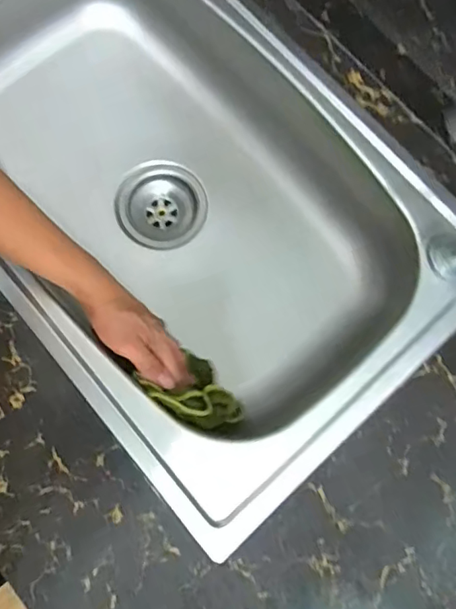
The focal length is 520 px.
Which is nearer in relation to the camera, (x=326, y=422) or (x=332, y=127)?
(x=326, y=422)

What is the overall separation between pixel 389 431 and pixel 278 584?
6.45 inches

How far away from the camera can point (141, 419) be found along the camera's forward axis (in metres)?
0.471

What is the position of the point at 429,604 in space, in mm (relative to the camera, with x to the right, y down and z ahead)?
(162, 248, 489)

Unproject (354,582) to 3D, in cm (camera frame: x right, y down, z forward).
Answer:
(10.2, 23.3, 48.4)

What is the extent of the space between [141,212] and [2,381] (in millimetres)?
285

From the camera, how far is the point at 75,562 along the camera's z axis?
444 mm

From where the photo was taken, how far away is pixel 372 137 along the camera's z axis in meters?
0.575

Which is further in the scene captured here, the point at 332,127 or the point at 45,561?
the point at 332,127

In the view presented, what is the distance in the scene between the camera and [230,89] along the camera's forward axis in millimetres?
613

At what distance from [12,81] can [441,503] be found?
62.5cm

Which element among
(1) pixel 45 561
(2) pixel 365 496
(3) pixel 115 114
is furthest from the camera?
(3) pixel 115 114

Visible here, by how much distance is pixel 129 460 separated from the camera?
0.465 m

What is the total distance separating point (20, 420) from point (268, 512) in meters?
0.231

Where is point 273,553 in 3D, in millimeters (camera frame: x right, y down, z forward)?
(34, 210, 474)

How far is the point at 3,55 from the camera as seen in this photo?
54.6cm

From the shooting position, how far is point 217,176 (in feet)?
2.170

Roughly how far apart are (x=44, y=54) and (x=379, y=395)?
20.56 inches

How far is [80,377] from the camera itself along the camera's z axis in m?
0.462

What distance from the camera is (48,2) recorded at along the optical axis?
542 mm

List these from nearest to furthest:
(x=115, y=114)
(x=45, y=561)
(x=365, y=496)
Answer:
(x=45, y=561)
(x=365, y=496)
(x=115, y=114)

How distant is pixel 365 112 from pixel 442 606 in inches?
18.45
